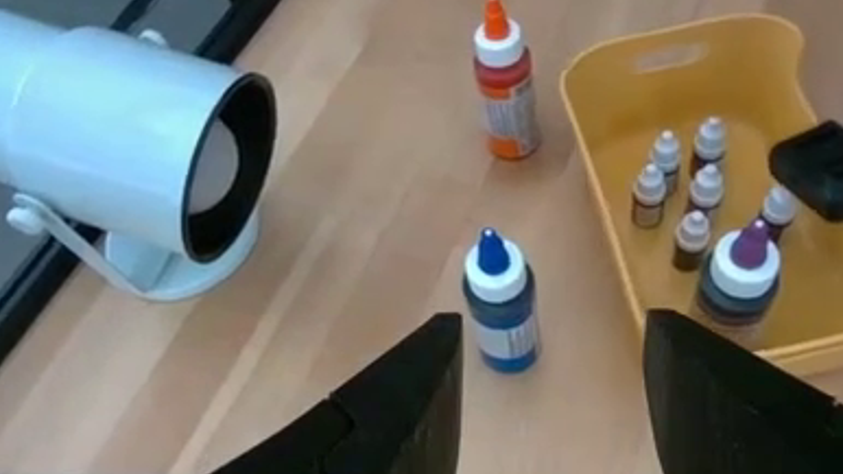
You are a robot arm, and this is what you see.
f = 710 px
Which direction, left or right, aligns the end effector with the big white cylinder? Answer in JSON.
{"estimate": "left"}

how far is the blue bottle at [501, 300] away from the gripper tips
[meters] Answer in JSON.
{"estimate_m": 0.217}

How far is the orange-red bottle at [503, 84] from the end effector fingertips in meters? Answer in JSON.
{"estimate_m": 0.327}

